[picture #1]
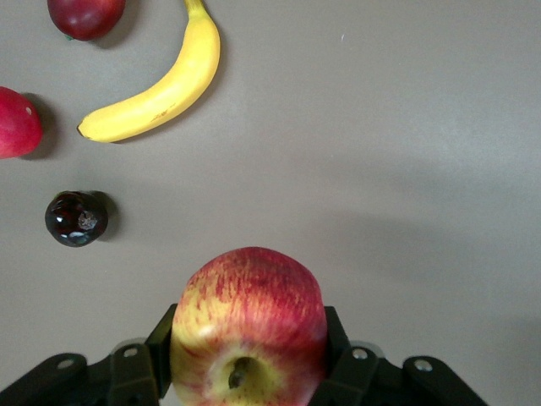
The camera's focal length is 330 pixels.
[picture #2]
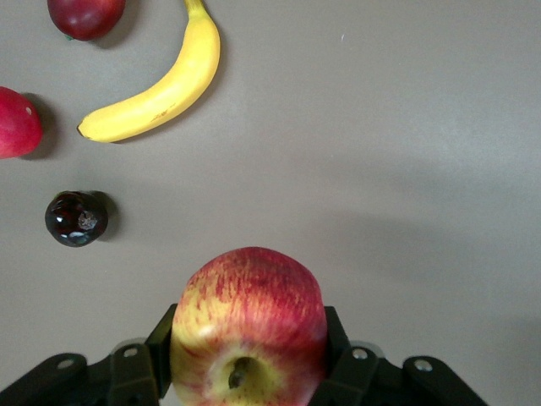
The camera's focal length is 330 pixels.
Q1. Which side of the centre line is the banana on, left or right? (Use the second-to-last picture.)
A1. left

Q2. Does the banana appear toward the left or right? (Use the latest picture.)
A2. left

